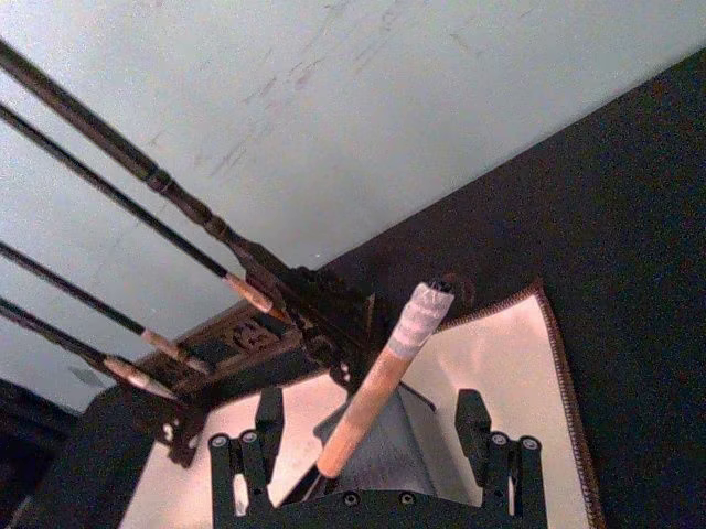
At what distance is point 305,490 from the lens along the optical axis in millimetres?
226

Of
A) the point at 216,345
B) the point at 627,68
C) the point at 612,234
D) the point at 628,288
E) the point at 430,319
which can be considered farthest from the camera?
the point at 216,345

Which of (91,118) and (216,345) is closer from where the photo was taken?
(91,118)

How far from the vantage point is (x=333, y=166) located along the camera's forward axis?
416 millimetres

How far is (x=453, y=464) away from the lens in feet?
0.766

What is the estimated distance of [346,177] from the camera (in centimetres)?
42.3

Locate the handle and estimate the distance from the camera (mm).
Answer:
(364, 399), 194 mm

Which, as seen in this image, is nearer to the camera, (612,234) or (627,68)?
(612,234)

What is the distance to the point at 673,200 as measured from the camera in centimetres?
24.6

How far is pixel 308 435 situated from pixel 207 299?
1.029 ft

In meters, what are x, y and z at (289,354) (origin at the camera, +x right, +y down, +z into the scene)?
(-0.061, 0.089, 0.433)

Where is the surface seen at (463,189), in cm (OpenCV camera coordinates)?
(10.4, -7.0, 40.0)

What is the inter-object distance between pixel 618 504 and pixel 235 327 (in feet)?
0.870

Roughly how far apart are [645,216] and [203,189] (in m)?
0.391

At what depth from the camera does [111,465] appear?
611 mm

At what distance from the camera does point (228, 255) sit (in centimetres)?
52.6

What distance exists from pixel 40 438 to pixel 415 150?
1.027 meters

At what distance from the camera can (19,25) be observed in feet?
1.172
